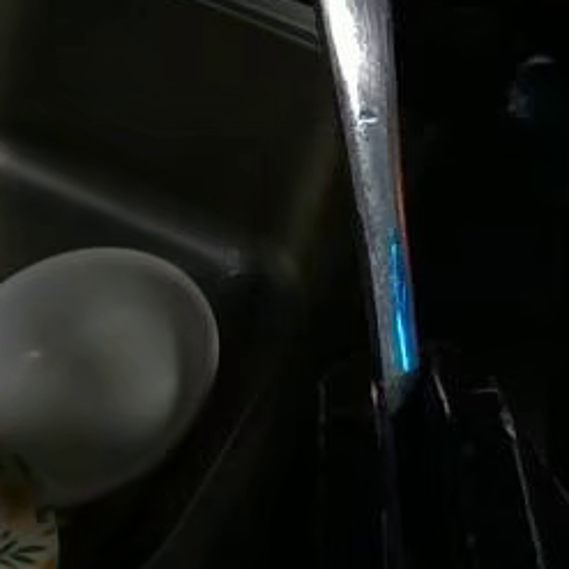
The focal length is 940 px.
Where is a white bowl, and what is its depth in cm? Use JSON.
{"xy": [86, 358], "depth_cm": 54.6}
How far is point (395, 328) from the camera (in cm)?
9.9
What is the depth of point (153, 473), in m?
0.505
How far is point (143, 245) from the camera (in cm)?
67.5
